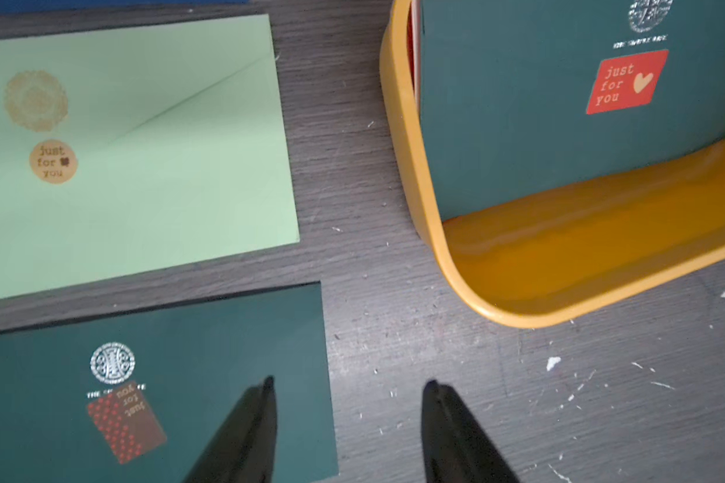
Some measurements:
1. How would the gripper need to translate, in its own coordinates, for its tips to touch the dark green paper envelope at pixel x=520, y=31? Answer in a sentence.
The fingertips need to go 7.4 cm right, 7.0 cm up and 10.8 cm forward.
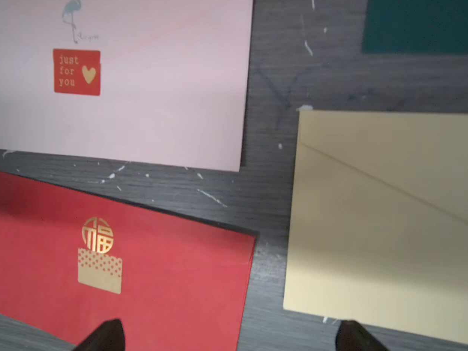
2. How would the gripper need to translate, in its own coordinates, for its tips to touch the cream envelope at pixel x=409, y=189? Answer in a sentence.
The fingertips need to go 8.9 cm right, 2.8 cm up and 5.6 cm forward.
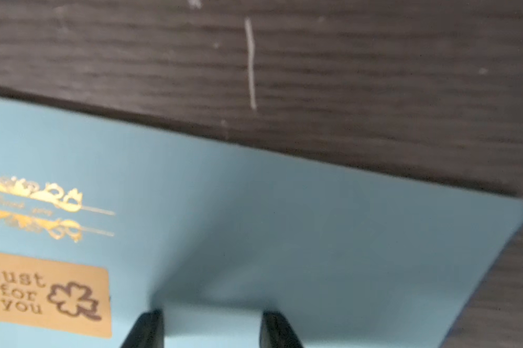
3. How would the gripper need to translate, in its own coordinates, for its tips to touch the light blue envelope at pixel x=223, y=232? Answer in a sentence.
The fingertips need to go 0.0 cm left, 3.1 cm up and 0.0 cm forward.
